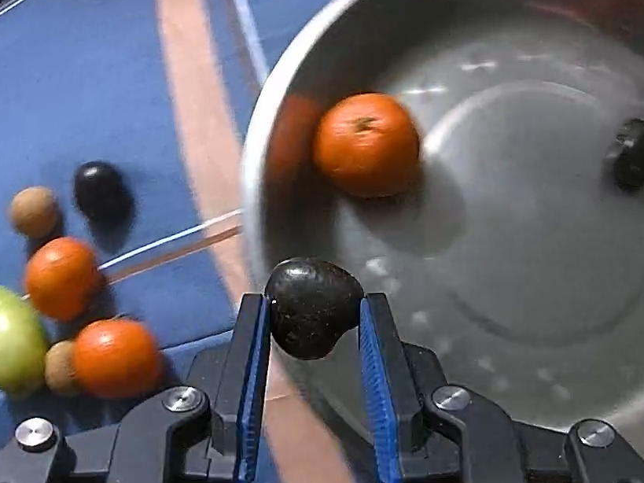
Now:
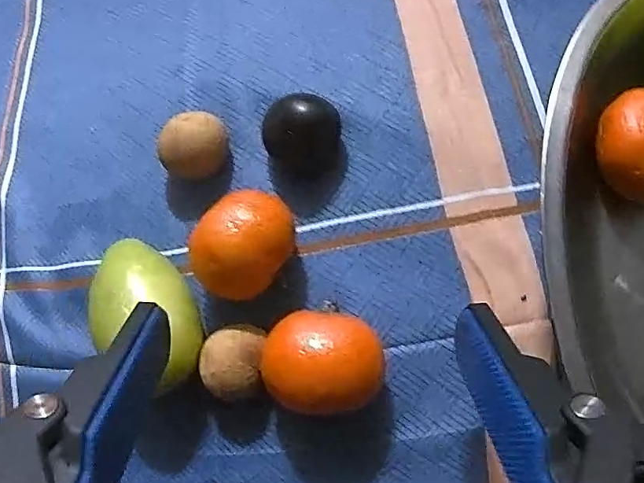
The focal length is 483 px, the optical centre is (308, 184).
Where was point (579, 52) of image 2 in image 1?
[280, 80]
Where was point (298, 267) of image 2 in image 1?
[109, 293]
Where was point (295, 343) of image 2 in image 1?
[89, 346]
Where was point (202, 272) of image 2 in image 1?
[34, 302]
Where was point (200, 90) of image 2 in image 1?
[43, 168]
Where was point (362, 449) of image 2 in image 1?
hidden
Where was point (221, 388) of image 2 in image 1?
[57, 386]
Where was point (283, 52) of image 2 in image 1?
[93, 128]
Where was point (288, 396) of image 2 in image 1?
[91, 383]
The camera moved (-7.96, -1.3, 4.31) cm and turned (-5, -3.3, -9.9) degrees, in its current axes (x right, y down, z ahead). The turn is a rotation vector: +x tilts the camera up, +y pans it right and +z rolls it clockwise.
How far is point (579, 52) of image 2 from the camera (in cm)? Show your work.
Match in image 1: (280, 80)
Lens distortion: too large to triangulate
Depth ≈ 13.6 cm
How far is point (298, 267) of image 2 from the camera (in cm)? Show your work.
Match in image 1: (109, 293)
Lens distortion: too large to triangulate
Depth ≈ 16.5 cm
